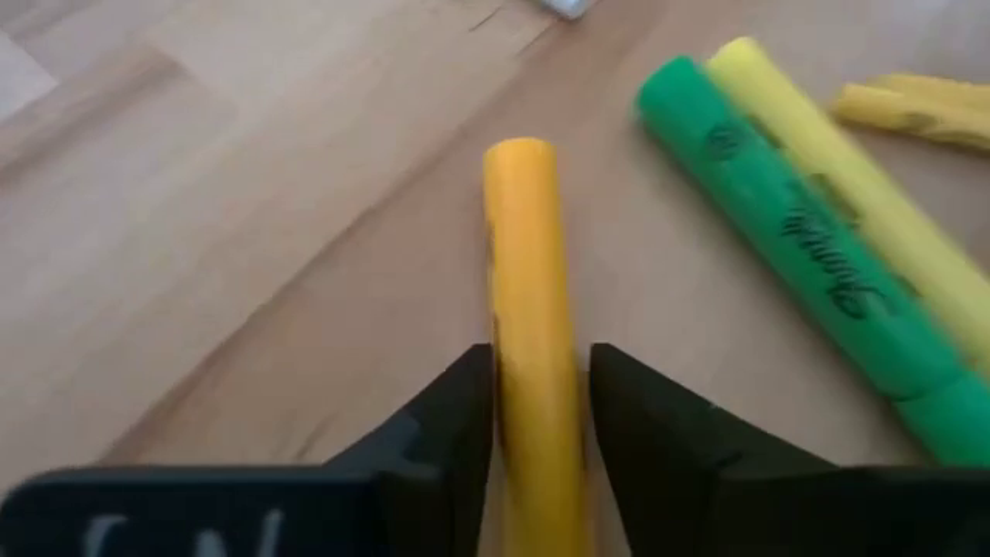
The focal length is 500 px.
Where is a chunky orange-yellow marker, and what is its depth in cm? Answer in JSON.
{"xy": [531, 294], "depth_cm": 10.3}
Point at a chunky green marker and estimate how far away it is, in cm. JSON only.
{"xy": [789, 265], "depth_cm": 11.7}
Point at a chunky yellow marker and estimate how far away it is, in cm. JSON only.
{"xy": [851, 184], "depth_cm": 12.0}
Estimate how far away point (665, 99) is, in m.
0.129
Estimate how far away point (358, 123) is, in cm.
13.9
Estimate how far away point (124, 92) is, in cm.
14.0
